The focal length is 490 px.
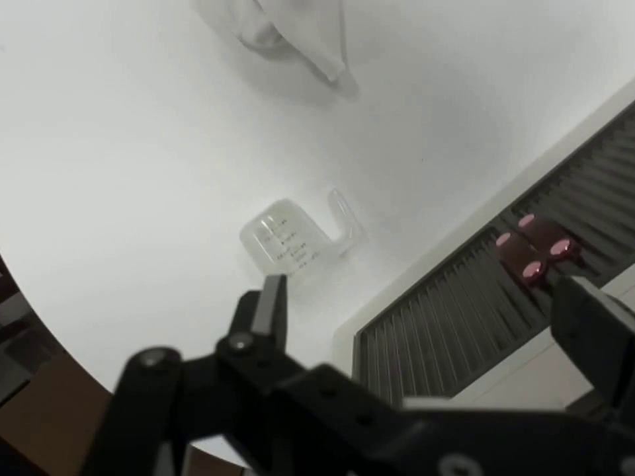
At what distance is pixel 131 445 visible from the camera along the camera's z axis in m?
0.09

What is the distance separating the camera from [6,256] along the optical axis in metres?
0.62

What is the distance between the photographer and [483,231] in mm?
475

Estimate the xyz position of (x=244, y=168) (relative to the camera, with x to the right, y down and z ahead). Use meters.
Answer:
(-0.081, -0.077, 0.541)

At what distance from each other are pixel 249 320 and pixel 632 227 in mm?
283

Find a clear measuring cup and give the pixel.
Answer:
[284, 238]

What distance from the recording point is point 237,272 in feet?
1.90

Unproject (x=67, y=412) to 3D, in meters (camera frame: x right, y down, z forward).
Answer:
(-0.514, 0.360, 1.012)

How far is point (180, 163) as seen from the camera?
54.8 centimetres

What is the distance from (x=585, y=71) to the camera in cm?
46.9

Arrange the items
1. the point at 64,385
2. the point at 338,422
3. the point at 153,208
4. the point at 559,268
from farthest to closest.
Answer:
1. the point at 64,385
2. the point at 153,208
3. the point at 559,268
4. the point at 338,422

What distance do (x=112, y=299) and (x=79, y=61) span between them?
0.28m

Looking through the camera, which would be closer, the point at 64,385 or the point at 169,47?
the point at 169,47

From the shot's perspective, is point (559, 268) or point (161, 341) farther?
point (161, 341)

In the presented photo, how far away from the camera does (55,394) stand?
40.28 inches

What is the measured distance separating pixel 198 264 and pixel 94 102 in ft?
0.69

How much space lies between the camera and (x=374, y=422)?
0.09 meters

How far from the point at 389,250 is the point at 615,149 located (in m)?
0.24
